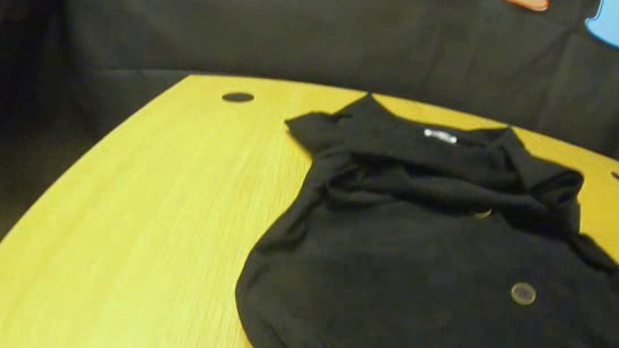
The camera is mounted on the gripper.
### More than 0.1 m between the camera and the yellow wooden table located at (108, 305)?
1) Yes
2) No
1

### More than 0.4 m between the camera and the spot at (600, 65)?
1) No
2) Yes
2

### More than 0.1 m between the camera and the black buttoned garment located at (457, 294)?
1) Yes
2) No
1

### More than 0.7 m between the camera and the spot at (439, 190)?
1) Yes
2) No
2

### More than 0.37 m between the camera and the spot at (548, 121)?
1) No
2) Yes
2

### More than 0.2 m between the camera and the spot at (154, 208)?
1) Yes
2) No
1

